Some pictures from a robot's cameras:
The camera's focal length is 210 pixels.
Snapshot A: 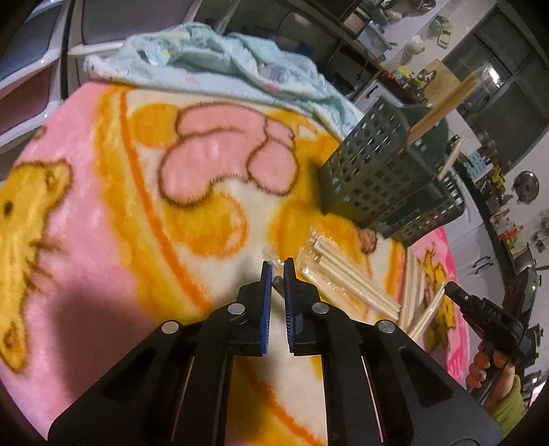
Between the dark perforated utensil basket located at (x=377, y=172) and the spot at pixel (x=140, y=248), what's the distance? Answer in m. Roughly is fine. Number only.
0.19
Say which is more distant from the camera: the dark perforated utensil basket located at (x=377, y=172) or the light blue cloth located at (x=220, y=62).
light blue cloth
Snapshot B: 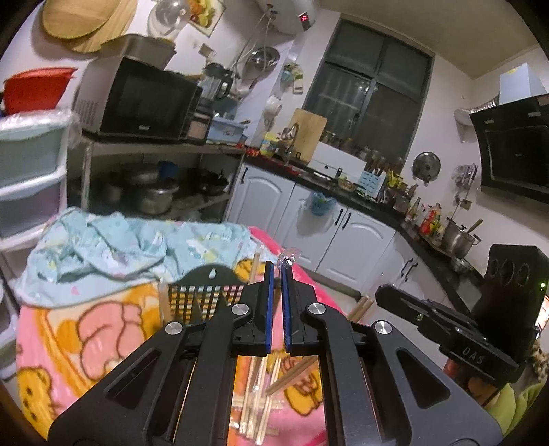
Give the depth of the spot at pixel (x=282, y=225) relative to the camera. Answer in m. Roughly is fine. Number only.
1.57
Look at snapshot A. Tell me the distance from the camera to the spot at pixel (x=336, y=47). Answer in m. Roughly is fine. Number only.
1.10
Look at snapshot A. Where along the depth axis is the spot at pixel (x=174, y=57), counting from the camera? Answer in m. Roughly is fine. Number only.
0.20
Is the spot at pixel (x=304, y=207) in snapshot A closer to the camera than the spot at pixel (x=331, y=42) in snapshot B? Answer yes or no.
Yes
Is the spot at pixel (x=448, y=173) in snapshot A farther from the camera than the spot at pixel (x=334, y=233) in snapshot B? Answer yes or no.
No
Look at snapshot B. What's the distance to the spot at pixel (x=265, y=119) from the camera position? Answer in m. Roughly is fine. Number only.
1.78
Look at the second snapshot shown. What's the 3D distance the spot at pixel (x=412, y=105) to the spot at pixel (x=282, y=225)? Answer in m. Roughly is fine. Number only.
1.79
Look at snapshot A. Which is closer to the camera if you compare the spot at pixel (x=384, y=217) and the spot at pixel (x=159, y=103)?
spot at pixel (x=159, y=103)
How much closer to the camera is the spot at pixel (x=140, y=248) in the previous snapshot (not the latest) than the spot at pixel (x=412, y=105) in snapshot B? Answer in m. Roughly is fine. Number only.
1.47
